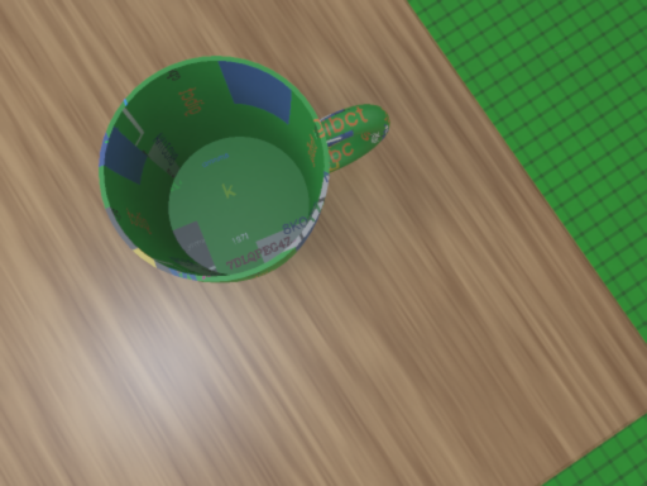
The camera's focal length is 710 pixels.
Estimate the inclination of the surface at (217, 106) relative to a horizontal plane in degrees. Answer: 84
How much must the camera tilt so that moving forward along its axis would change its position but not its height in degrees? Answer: 82
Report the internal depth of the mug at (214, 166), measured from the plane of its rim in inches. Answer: 3
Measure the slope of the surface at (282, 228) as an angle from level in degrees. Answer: 0
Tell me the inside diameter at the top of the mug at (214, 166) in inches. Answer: 3
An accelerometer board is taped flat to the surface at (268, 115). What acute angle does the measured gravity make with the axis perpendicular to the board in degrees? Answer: 84
